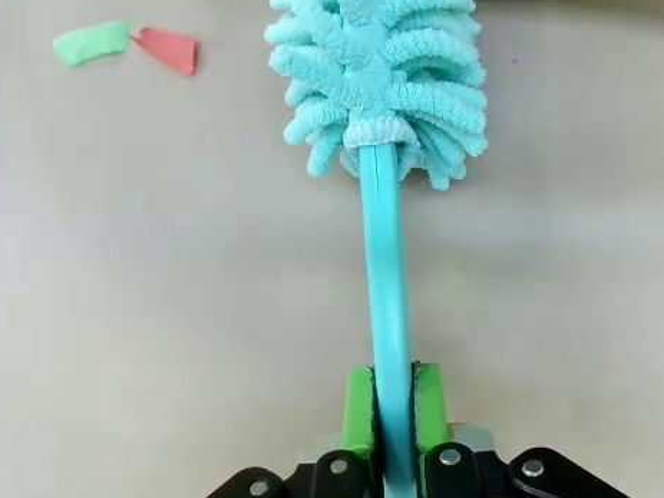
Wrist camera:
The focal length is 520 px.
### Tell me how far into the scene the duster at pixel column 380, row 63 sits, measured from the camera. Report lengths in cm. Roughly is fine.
13 centimetres

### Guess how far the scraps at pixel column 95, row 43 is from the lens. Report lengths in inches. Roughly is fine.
10 inches

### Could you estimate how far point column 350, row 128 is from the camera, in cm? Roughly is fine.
14 centimetres

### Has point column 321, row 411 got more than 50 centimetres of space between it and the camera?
No

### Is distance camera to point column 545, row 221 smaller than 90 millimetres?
No

